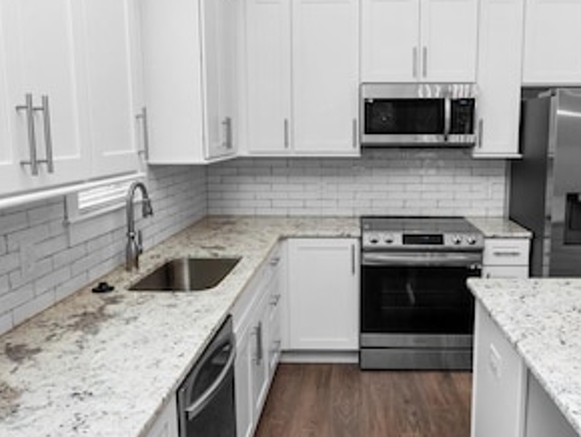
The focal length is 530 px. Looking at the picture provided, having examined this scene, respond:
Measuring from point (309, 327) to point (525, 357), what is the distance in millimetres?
2159

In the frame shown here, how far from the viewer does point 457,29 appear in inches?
129

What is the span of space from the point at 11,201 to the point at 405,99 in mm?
2552

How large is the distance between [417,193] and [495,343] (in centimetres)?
201

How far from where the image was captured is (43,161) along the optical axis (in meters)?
1.44

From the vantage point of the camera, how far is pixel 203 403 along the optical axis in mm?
1605

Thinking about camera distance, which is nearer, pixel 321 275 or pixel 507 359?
pixel 507 359

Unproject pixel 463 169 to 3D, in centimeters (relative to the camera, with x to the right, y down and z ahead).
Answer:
(129, -36, 373)

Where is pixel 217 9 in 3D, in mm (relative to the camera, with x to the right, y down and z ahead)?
(-384, -1172, 2997)

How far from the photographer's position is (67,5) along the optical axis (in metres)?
1.60

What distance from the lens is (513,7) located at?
3262 mm

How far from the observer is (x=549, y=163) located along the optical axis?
293 centimetres

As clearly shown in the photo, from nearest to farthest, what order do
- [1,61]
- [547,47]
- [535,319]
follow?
[1,61], [535,319], [547,47]

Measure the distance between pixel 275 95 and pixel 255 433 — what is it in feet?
6.82

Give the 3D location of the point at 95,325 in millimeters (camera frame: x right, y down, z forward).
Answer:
(-611, 343, 1782)

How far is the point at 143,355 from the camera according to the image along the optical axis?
1523mm

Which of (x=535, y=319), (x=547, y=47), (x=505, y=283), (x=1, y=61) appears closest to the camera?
(x=1, y=61)

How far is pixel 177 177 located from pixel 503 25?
2307 millimetres

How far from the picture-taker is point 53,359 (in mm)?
1535

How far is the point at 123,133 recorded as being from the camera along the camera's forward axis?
6.61ft

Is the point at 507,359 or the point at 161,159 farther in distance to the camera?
the point at 161,159

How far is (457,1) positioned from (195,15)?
5.52ft

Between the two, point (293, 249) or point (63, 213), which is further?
point (293, 249)
